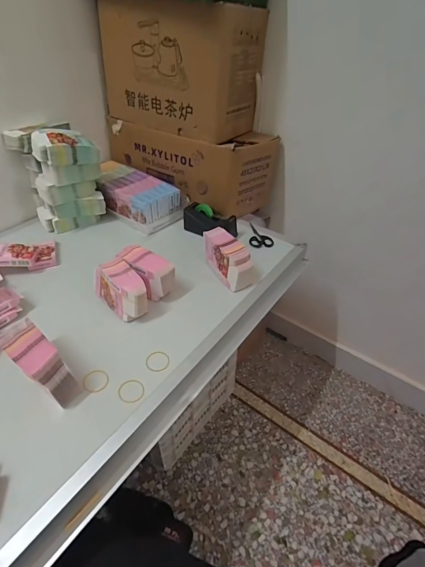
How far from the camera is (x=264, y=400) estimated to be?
4.443 feet

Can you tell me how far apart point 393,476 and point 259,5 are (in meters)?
1.519

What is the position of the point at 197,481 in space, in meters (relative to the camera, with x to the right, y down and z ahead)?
(-0.051, 0.653, 1.098)

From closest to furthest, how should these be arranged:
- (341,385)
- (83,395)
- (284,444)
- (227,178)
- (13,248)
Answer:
(83,395)
(13,248)
(227,178)
(284,444)
(341,385)

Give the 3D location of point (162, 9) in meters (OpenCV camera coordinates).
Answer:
(-0.121, -0.667, 0.805)

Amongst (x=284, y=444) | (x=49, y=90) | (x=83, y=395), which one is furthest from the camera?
(x=284, y=444)

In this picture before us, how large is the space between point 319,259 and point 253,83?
667 mm

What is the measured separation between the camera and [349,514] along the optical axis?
1054 millimetres

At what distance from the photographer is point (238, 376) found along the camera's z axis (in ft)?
4.713

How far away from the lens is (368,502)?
1.093m

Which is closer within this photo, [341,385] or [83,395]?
[83,395]

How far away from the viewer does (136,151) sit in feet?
3.593

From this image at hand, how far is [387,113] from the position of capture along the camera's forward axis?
0.599 meters

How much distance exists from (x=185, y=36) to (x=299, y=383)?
1.286 metres

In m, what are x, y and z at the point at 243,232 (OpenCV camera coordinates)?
(0.092, -0.152, 0.991)

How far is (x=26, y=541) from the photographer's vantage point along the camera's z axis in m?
0.429

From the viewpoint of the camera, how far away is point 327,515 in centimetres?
104.9

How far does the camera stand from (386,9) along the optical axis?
0.568 metres

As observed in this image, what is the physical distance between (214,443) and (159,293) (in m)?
0.738

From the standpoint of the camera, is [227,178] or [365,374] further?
[365,374]

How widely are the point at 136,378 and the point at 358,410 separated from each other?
110.3cm

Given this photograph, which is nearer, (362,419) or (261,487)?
(261,487)

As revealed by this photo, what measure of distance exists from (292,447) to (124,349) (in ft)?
2.840
